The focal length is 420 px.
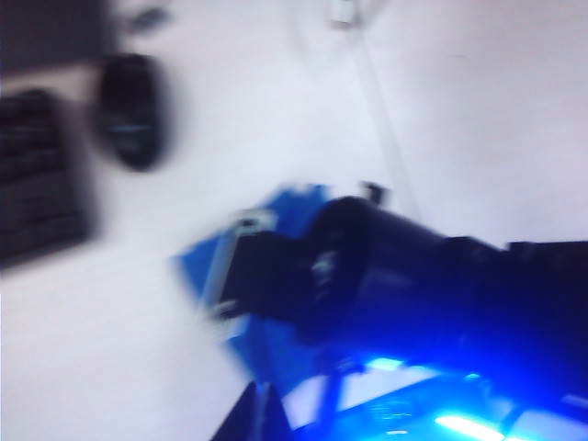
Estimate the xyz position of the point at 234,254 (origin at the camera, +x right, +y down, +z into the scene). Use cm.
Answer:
(-4.0, 2.0, 24.8)

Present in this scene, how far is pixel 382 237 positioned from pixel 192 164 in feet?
0.924

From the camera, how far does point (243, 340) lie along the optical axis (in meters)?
0.357

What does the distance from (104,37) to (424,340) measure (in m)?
0.405

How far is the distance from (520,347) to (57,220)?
1.124 ft

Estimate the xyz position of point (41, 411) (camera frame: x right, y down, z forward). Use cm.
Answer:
(-21.4, 15.6, 34.3)

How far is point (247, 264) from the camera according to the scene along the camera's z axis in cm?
24.7

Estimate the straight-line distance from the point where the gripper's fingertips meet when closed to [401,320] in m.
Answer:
0.071

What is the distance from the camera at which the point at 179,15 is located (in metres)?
0.421

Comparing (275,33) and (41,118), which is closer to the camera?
(41,118)

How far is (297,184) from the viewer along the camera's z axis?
1.316 ft

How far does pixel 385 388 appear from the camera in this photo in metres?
0.375

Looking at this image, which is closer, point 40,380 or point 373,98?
point 40,380

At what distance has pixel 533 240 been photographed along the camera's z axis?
1.354 feet

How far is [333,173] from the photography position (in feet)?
1.334

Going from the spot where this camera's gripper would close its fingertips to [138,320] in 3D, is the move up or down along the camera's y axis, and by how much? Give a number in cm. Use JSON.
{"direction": "down", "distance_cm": 4.8}

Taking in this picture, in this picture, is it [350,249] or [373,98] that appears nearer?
[350,249]

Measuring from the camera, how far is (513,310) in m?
0.160

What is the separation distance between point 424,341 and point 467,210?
29.0cm

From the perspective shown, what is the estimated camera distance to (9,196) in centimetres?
34.5

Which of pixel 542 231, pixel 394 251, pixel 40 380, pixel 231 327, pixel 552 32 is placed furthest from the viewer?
pixel 552 32

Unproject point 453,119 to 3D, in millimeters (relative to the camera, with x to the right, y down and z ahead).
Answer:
(155, -104, 429)

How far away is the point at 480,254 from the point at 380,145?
0.872 feet

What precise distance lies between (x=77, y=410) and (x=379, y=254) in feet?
1.060

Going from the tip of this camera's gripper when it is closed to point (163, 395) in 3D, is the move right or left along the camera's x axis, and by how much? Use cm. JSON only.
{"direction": "left", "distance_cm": 10.8}

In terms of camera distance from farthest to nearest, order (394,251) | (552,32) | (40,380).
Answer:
1. (552,32)
2. (40,380)
3. (394,251)

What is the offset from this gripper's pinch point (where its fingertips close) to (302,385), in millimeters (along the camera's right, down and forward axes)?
(10, 105, 269)
